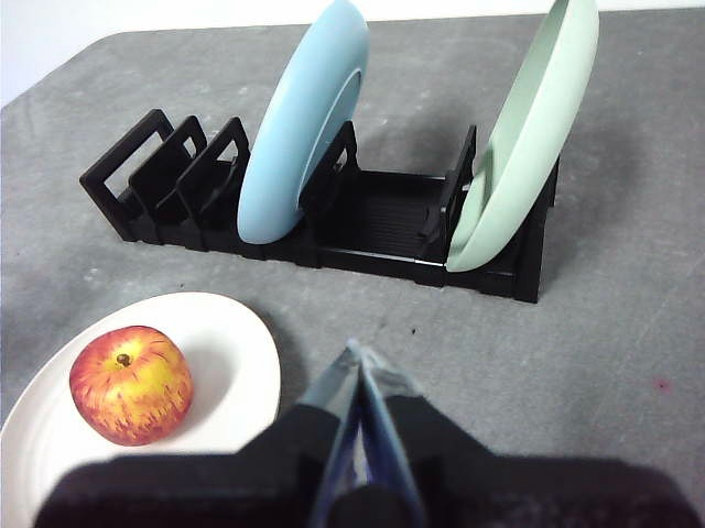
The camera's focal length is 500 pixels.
Measuring sideways from the apple seen at (130, 384), which edge of the frame, left or right, could a ruler reach in the shortest distance? Answer: left
Pulling the sage-green plate seen at (537, 116) toward the side edge of the photo it's farthest from: right or left? Answer: left
